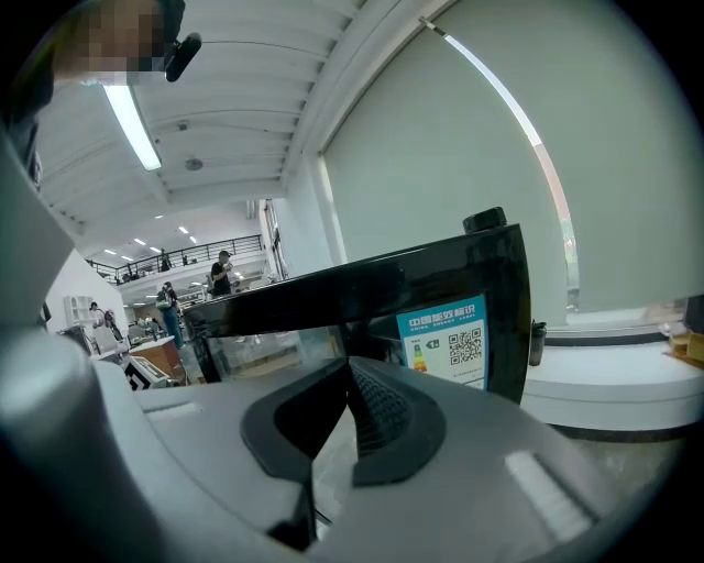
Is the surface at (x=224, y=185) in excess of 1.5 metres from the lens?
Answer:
Yes.
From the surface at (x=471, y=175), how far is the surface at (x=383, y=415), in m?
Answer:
1.19 metres.
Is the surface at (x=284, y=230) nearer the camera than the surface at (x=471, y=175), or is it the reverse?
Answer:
The surface at (x=471, y=175).
